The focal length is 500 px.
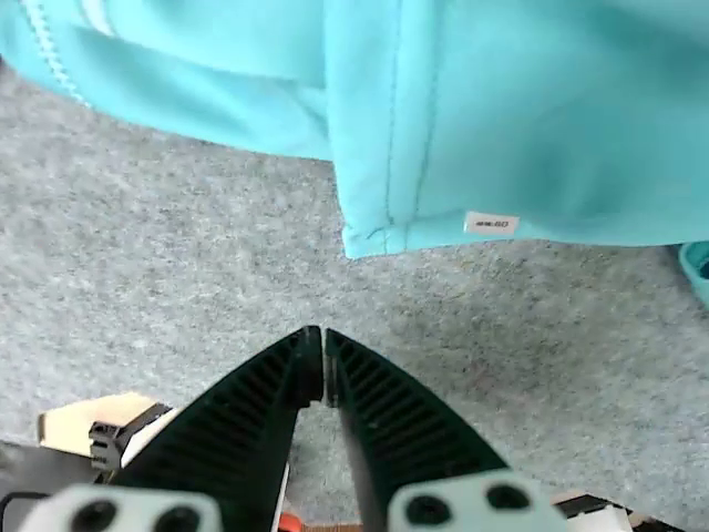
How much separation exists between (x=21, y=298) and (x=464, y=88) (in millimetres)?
197

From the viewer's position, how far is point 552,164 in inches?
5.21

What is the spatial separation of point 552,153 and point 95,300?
18.1cm

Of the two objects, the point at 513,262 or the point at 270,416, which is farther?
the point at 513,262

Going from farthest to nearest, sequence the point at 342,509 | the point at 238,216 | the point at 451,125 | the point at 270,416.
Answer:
the point at 342,509 > the point at 238,216 > the point at 451,125 > the point at 270,416

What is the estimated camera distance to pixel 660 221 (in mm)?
141

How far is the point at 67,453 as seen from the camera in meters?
0.292

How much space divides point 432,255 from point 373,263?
0.071 ft

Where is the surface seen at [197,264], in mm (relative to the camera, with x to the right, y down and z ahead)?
(-55, 2, 194)

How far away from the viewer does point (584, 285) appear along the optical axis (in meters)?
0.189

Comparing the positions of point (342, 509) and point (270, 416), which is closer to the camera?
point (270, 416)

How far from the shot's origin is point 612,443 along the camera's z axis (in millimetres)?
250

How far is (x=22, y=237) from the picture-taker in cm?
19.3

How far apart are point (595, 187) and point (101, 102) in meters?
0.136

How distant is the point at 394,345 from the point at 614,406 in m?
0.109

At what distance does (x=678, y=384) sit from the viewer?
221 mm

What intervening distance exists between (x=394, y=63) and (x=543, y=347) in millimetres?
146

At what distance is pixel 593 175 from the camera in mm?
134

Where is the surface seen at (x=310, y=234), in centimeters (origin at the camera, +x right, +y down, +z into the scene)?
(-1.1, -0.9, 18.2)

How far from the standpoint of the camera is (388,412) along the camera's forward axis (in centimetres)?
9.7

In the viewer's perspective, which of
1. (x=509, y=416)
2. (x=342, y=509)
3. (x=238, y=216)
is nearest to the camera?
(x=238, y=216)

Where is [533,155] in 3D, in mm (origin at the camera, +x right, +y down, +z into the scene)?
(49, -27, 130)

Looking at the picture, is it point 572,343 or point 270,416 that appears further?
point 572,343
